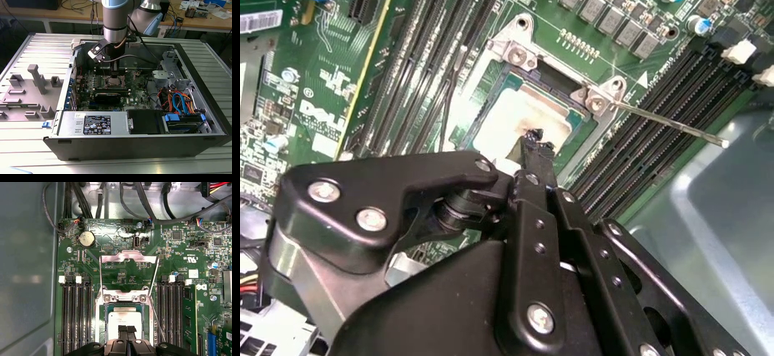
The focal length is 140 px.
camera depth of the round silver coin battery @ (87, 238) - 18.9 cm
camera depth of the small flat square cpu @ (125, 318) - 18.1 cm
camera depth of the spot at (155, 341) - 18.7 cm
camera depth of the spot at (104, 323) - 18.6 cm
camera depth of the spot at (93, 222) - 19.7 cm
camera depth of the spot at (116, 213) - 21.3 cm
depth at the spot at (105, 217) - 21.3 cm
